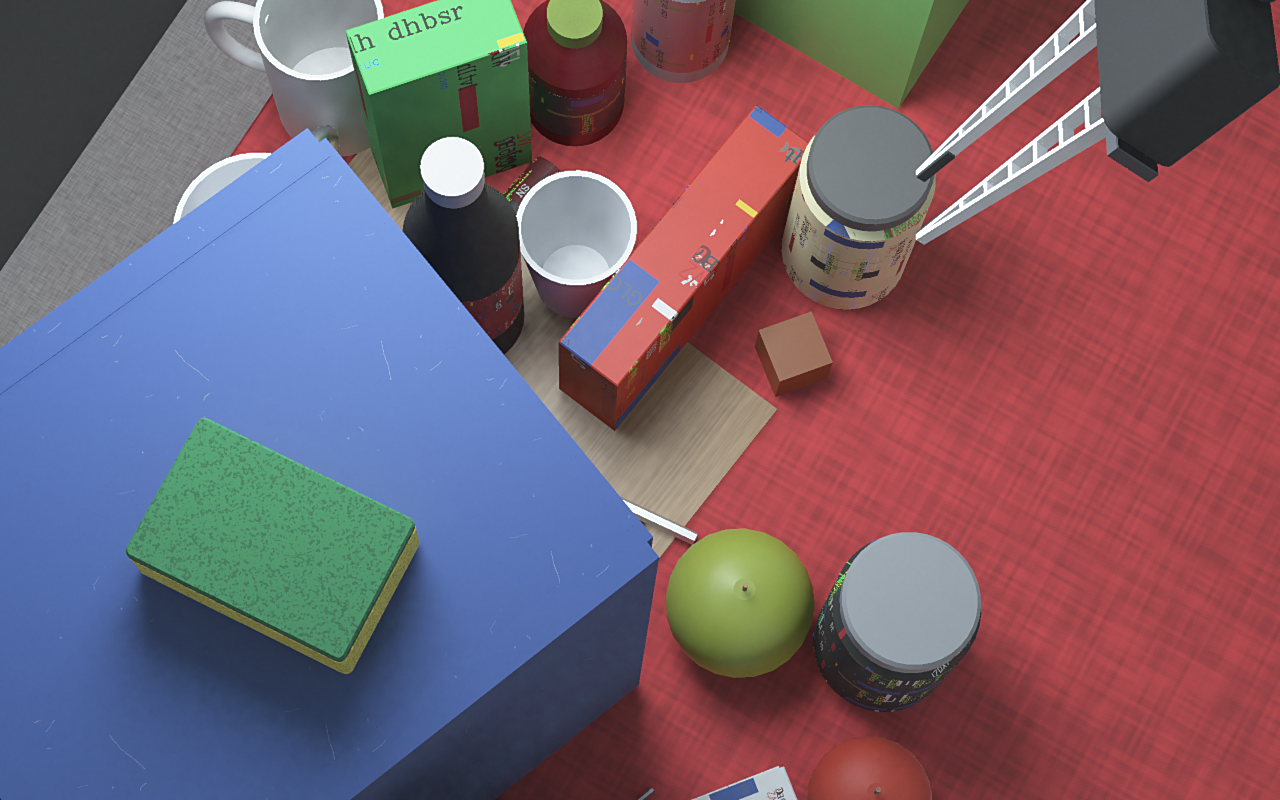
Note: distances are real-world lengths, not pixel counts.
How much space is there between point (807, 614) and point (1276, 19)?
1.559ft

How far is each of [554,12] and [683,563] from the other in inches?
11.95

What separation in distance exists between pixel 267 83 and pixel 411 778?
44.58 inches

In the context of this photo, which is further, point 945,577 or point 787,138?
point 787,138

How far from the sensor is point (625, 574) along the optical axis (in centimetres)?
100.8

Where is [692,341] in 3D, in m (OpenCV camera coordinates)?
(0.030, -0.033, 1.385)

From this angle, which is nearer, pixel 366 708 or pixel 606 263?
pixel 366 708

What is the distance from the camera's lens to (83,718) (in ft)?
3.24

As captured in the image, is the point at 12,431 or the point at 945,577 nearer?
the point at 12,431

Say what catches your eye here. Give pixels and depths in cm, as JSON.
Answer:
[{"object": "jar", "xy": [897, 621], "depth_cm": 121.3}]

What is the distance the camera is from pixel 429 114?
4.233ft

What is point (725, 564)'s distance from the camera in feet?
4.19

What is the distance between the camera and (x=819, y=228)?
1.29 metres

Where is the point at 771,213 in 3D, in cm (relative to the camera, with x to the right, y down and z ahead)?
(7.3, -10.3, 134.2)

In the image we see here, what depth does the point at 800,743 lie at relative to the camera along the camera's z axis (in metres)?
1.32

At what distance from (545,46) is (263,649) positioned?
45.4 cm

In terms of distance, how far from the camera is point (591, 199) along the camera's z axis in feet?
4.39

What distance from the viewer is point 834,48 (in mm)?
1405
